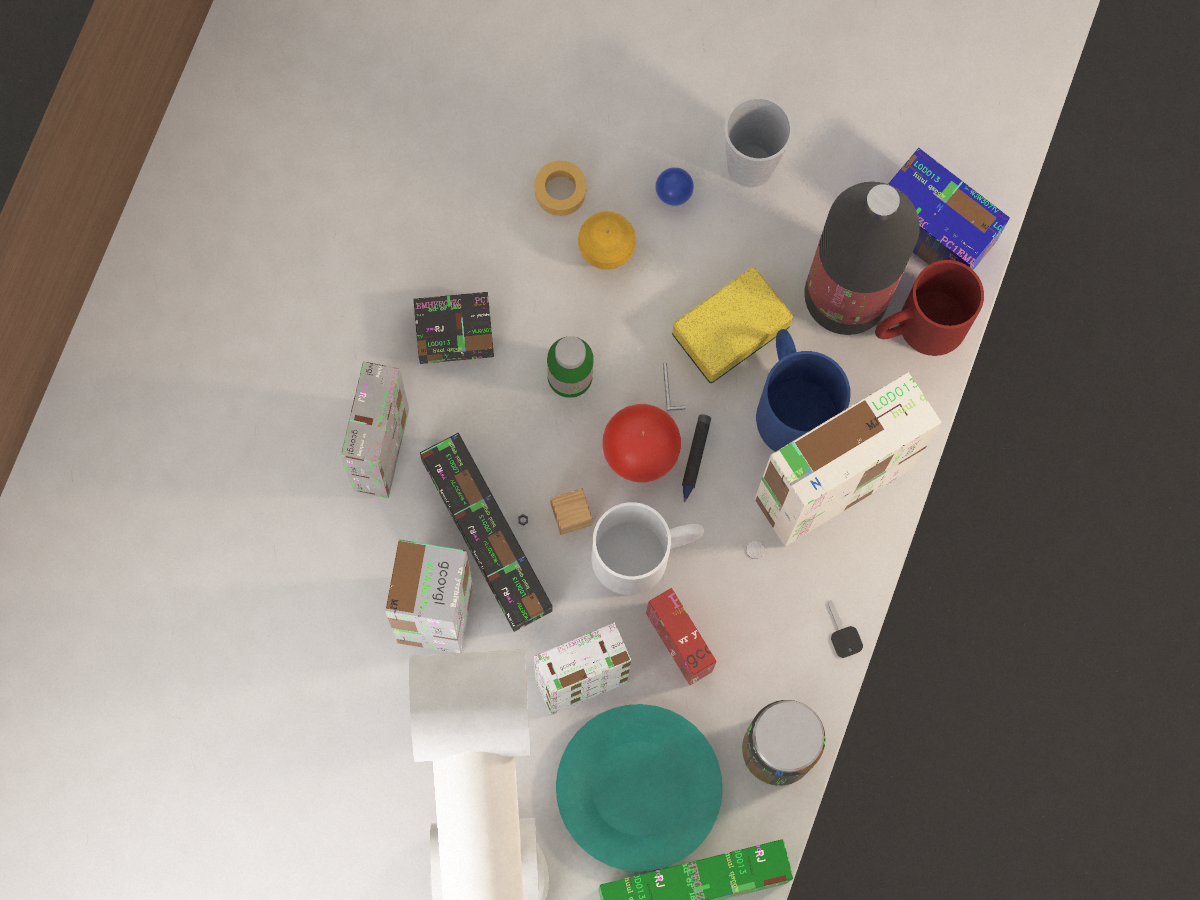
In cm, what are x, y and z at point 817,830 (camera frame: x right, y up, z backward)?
(29.2, -51.1, -352.8)

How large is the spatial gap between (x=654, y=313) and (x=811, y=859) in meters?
1.091

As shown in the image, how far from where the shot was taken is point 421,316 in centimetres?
267.0

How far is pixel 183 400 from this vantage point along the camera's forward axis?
2677 millimetres

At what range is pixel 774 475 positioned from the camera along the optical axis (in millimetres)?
2500

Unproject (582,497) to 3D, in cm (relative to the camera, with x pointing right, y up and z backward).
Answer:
(-1.8, -4.8, -262.8)

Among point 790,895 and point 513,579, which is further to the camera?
point 790,895

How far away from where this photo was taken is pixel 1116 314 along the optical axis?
12.118 ft

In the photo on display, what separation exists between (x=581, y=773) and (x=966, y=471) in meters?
1.209

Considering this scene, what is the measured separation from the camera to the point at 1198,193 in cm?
373.5

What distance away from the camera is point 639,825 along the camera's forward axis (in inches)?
101.82

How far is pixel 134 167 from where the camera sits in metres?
2.704

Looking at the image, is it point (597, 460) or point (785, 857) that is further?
point (597, 460)

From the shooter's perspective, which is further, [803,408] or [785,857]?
[803,408]

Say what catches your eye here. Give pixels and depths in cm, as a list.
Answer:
- mug (937, 309): 270.7 cm
- cup (756, 139): 272.9 cm

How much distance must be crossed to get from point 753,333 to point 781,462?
0.241 metres

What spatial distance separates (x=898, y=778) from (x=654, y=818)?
1.022 m

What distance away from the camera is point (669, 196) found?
270.0cm
